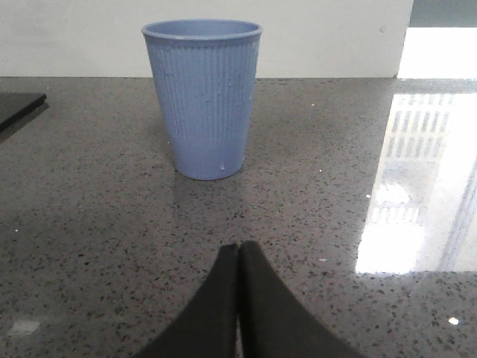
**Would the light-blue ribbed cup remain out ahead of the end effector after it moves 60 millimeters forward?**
Yes.

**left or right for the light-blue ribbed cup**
Left.

